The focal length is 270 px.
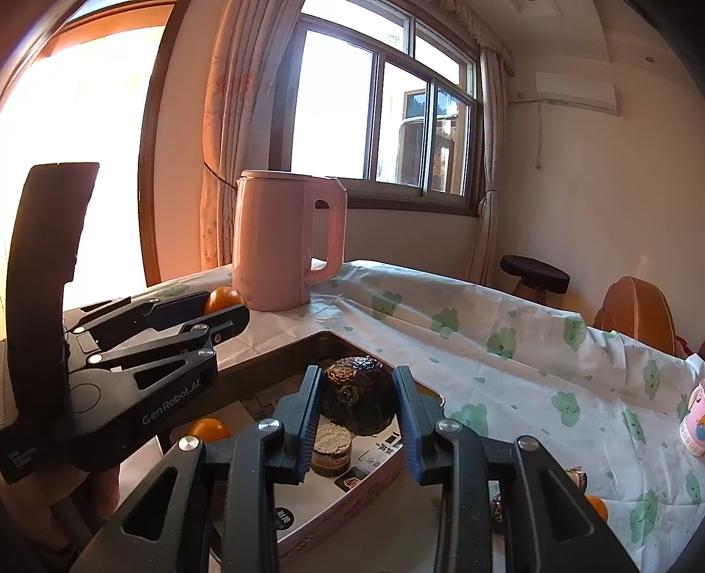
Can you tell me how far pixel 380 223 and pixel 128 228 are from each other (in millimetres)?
1284

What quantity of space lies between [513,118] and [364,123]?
166.9 cm

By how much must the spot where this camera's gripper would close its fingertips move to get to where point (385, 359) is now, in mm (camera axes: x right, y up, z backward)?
(35, -30, -191)

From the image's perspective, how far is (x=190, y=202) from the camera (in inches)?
32.54

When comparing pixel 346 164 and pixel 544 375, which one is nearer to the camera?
pixel 544 375

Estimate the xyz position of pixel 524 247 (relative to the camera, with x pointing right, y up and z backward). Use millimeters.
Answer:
(1521, 507, -2064)

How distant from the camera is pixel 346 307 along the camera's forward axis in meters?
0.420

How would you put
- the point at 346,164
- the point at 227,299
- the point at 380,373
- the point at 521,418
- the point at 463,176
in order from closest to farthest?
the point at 380,373 < the point at 227,299 < the point at 521,418 < the point at 346,164 < the point at 463,176

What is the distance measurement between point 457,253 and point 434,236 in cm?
36.3

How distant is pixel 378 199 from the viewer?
141.8 centimetres

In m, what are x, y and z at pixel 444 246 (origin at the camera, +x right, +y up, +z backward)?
(0.678, 0.434, -1.949)

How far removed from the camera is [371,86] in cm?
117.5

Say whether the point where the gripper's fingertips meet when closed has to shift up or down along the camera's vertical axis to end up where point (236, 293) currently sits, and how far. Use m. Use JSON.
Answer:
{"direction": "up", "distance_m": 0.044}

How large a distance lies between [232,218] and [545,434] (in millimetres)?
1030

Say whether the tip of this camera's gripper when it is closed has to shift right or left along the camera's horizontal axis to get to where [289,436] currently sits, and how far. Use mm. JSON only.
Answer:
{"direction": "left", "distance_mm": 21}

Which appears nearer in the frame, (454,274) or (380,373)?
(380,373)

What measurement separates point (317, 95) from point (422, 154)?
87.0 centimetres

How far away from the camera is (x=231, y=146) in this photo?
76.4cm

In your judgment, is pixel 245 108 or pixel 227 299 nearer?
pixel 227 299

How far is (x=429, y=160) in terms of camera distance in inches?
63.79

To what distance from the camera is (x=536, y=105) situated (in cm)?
153.7

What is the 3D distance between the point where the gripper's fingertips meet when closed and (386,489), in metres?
0.110

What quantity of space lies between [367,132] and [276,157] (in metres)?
0.614

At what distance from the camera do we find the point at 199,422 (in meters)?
0.166

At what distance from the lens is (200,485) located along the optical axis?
0.173 ft

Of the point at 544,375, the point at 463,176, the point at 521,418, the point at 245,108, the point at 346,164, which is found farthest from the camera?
the point at 463,176

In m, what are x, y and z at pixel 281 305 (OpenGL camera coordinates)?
(-0.116, -0.003, -0.417)
